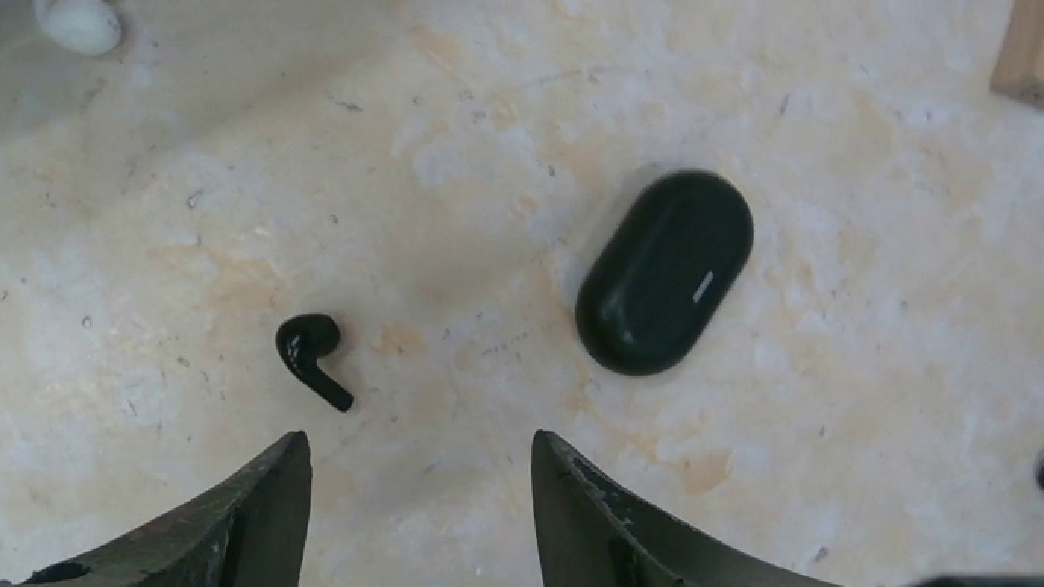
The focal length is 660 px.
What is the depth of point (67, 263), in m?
0.184
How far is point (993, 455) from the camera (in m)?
0.242
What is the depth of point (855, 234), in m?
0.226
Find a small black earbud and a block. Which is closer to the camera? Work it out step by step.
Small black earbud: pixel (311, 331), depth ~ 18.9 cm
Block: pixel (1040, 64), depth ~ 21.9 cm
Comparison: 18.9 < 21.9
Closer to the camera: small black earbud
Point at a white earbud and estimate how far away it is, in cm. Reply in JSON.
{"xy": [78, 20], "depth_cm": 16.9}
